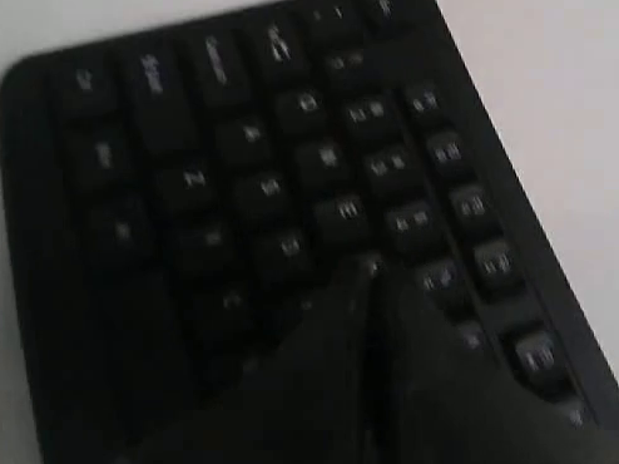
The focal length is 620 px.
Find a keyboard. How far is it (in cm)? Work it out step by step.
Location: (197, 167)
Endpoints: (15, 290), (530, 208)
Size in pixels = sqrt((530 - 15)^2 + (290 - 208)^2) = 521 px
Real size: about 14.6 cm
Depth = focal length * real size / size in pixels = 620 * 14.6 / 521 = 17.4 cm
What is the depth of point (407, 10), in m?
0.206
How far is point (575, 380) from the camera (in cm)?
17.0
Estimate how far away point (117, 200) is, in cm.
17.1
